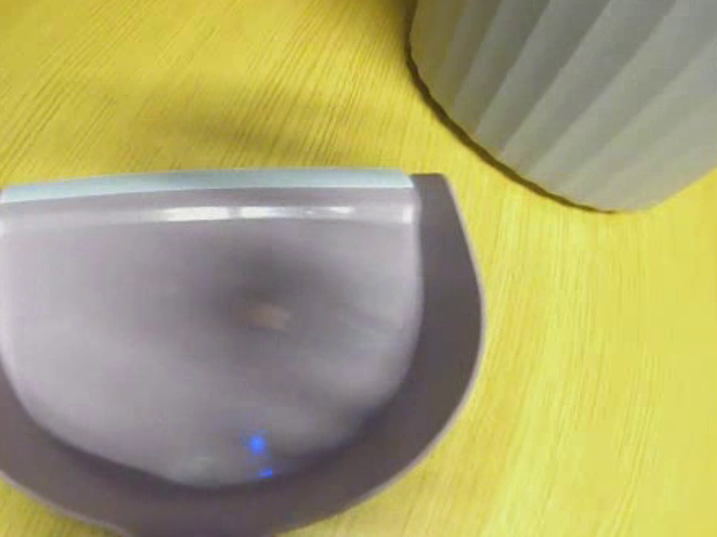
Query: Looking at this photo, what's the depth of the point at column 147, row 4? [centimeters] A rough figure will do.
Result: 28 centimeters
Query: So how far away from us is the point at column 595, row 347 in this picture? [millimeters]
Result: 242 millimeters
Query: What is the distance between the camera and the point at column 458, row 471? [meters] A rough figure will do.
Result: 0.20 meters
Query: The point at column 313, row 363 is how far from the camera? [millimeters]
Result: 175 millimeters
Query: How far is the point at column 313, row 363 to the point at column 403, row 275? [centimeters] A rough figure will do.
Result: 5 centimeters
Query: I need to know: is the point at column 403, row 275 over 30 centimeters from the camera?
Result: no
